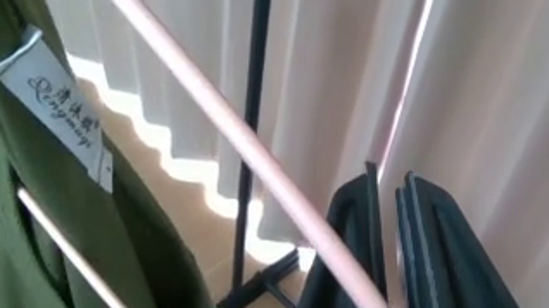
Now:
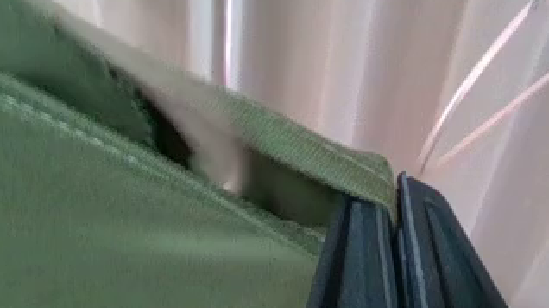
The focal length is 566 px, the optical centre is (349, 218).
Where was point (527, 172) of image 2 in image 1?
out of view
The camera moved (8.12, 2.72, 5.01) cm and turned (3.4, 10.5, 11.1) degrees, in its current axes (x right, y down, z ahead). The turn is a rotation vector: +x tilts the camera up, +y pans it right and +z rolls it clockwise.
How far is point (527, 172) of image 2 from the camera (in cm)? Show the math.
In image 1: out of view, so can't triangulate
Depth: about 64.8 cm
